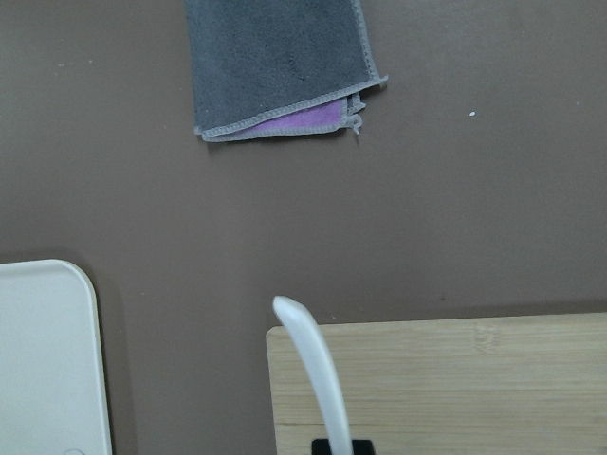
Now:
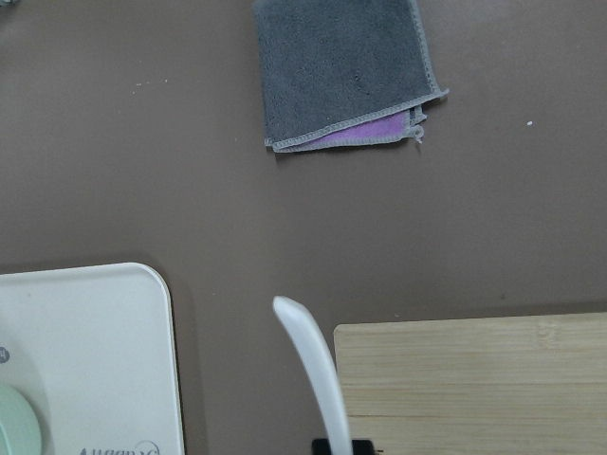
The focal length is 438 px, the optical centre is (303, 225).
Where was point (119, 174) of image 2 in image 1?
[40, 164]
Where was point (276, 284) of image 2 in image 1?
[209, 284]
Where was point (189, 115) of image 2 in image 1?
[114, 100]
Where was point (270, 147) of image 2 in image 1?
[200, 136]
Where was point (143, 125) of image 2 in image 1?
[66, 110]
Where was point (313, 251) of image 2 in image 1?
[247, 249]
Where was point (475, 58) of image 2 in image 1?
[417, 42]
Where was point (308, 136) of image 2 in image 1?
[240, 124]
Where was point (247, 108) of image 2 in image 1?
[176, 93]
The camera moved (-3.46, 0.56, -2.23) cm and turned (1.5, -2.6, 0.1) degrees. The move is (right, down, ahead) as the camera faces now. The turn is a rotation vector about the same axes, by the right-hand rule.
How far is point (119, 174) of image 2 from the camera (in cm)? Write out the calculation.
Same point in image 1: (40, 164)
Lens distortion: small
Corrected for the turn = (40, 164) rotated by (-1.5, 2.6, -0.1) degrees = (67, 177)
Shift in x = 67 - 119 = -52 px
Pixels from centre = 67 - 303 = -236 px
Depth = (focal length * move right - pixels from centre * move ahead) / shift = (438 * (-3.46) - (-236) * (-2.23)) / (-52) = (-1515.48 - 526.28) / (-52) = -2041.76 / (-52) = 39.3 cm
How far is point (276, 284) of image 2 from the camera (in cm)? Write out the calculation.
Same point in image 1: (209, 284)
Lens distortion: small
Corrected for the turn = (209, 284) rotated by (-1.5, 2.6, -0.1) degrees = (229, 295)
Shift in x = 229 - 276 = -47 px
Pixels from centre = 229 - 303 = -74 px
Depth = (focal length * move right - pixels from centre * move ahead) / shift = (438 * (-3.46) - (-74) * (-2.23)) / (-47) = (-1515.48 - 165.02) / (-47) = -1680.5 / (-47) = 35.8 cm
